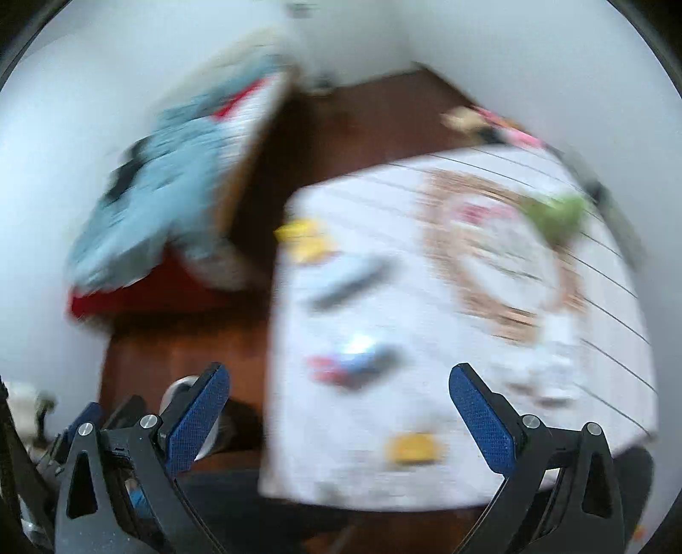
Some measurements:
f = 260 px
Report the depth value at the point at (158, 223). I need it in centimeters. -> 60.1 centimeters.
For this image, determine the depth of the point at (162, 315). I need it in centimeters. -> 125.2 centimeters.
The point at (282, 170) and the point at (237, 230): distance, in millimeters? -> 462 millimeters.
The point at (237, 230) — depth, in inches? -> 51.4 inches.
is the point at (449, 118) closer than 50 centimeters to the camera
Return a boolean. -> False
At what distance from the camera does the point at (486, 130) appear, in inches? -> 30.3 inches.
